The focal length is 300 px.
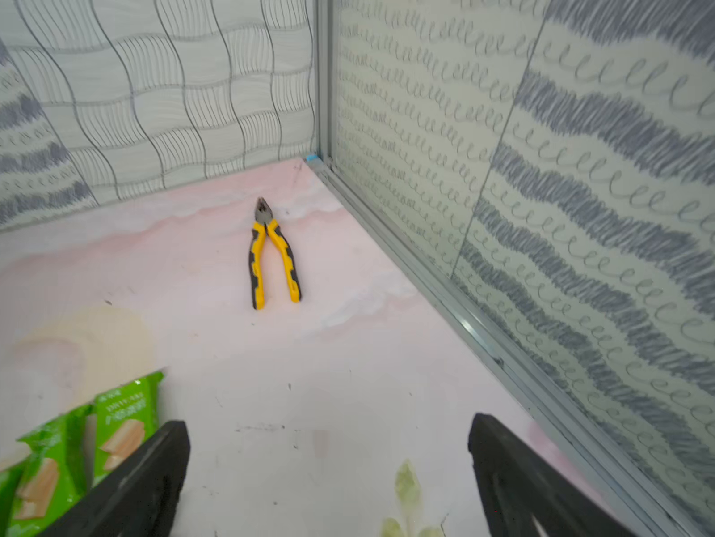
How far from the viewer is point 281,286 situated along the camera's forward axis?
0.339 m

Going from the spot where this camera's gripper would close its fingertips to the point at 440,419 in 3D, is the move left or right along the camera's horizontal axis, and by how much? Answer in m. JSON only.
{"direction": "right", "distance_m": 0.076}

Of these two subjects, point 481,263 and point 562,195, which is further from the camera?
point 481,263

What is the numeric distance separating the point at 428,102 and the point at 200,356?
1.129ft

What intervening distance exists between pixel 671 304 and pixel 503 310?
0.444 ft

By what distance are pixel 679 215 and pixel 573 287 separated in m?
0.084

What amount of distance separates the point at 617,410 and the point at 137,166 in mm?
652

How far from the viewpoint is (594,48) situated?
0.210 metres

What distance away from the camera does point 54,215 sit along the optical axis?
415 millimetres

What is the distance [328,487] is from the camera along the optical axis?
0.217 metres

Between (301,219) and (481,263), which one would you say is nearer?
(481,263)

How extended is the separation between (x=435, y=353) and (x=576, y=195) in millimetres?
166

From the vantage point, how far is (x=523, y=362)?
1.076ft

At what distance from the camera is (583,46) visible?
21.4 centimetres

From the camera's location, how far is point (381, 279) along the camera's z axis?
0.359 m

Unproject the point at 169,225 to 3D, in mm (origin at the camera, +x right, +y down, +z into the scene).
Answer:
(-266, -56, 397)

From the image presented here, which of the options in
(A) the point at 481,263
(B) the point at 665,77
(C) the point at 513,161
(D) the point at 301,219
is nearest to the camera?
(B) the point at 665,77

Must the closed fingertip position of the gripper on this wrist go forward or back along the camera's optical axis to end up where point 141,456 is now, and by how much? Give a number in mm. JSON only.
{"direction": "back", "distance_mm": 24}

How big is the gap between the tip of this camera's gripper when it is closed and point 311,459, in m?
0.160

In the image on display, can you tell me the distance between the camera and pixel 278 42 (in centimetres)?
46.3

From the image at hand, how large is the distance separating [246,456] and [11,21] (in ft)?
1.664

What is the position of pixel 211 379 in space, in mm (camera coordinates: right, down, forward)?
(-133, 93, 258)

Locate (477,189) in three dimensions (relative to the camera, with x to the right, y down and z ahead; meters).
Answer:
(0.121, -0.076, 0.323)

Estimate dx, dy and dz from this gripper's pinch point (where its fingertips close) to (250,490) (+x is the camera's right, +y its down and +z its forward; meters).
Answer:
(-0.068, 0.098, 0.114)

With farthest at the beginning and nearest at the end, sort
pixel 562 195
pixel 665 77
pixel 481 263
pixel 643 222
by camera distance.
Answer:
pixel 481 263 > pixel 562 195 > pixel 643 222 > pixel 665 77

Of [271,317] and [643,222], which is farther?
[271,317]

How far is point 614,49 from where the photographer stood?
20.3cm
